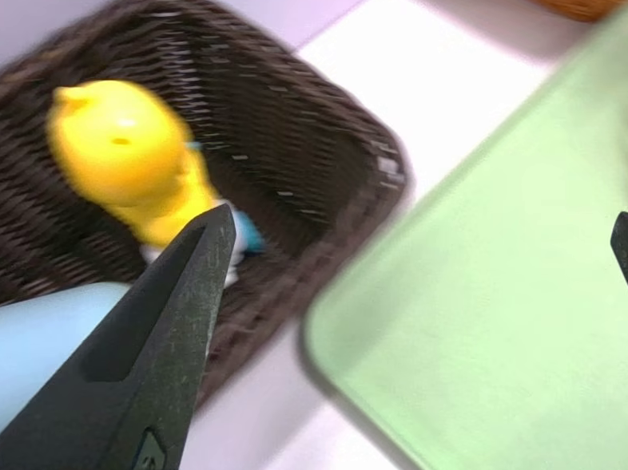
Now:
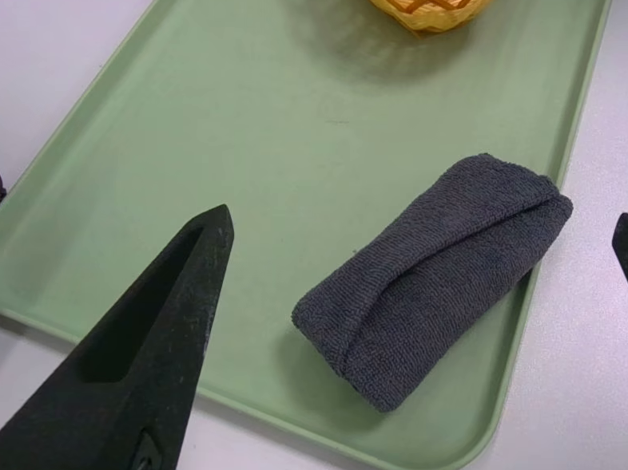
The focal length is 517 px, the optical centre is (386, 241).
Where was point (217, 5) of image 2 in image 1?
[556, 135]
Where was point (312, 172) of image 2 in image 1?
[625, 344]
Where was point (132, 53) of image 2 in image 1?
[472, 158]
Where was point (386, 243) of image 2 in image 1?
out of view
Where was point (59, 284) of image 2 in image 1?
[373, 364]
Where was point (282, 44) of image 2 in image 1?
[614, 197]
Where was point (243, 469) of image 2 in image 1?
out of view
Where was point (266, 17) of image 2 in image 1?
[602, 162]
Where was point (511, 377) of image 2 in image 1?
out of view
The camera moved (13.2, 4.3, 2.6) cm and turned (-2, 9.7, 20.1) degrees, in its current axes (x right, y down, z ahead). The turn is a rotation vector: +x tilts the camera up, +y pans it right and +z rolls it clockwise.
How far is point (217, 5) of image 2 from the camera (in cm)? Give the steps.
Same point in image 1: (556, 135)
Lens distortion: small
Corrected for the turn = (556, 135) rotated by (2, -9.7, -20.1) degrees = (418, 84)
Disparity in x = 418 - 217 = 201 px
Pixels from centre = 418 - 386 = 32 px
Depth = (focal length * move right - pixels from centre * move ahead) / disparity = (517 * 13.2 - 32 * 2.6) / 201 = (6824.4 - 83.2) / 201 = 6741.2 / 201 = 33.5 cm
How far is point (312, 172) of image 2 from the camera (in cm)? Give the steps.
Same point in image 1: (625, 344)
Lens distortion: small
Corrected for the turn = (625, 344) rotated by (2, -9.7, -20.1) degrees = (542, 252)
Disparity in x = 542 - 312 = 230 px
Pixels from centre = 542 - 386 = 156 px
Depth = (focal length * move right - pixels from centre * move ahead) / disparity = (517 * 13.2 - 156 * 2.6) / 230 = (6824.4 - 405.6) / 230 = 6418.8 / 230 = 27.9 cm
